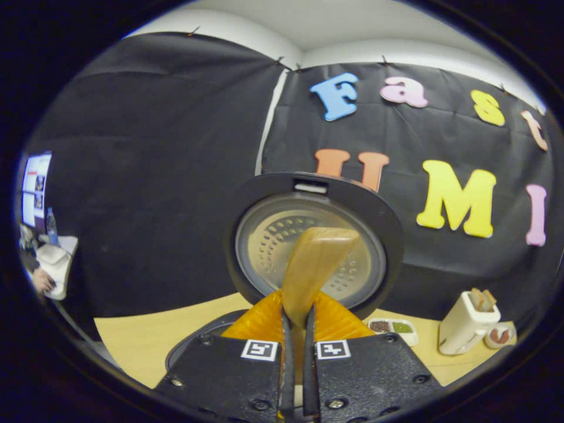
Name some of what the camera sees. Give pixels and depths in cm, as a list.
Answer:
- wooden spoon (315, 270): 8.9 cm
- raised lid (277, 239): 19.0 cm

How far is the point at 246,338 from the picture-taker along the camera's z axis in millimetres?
71

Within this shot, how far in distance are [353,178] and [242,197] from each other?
2.109 feet

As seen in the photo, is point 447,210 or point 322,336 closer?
point 322,336

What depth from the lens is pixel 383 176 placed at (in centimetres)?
65.4

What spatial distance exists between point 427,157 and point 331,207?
28.24 inches

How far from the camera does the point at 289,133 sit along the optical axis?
86.6 centimetres

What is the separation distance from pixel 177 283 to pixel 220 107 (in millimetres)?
992

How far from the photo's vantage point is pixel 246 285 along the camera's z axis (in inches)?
8.92

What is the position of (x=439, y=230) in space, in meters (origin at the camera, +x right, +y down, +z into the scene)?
(0.579, 0.074, 0.515)

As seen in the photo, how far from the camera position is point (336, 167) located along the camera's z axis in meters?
0.757

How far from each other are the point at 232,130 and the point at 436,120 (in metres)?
0.944

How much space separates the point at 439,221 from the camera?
20.39 inches

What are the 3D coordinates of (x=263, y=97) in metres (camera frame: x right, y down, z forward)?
(-0.111, -0.705, 0.854)

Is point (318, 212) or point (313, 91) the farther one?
point (313, 91)

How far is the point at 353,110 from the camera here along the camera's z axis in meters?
0.715

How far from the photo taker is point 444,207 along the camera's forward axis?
0.512 metres

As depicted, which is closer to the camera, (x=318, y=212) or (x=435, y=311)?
(x=318, y=212)
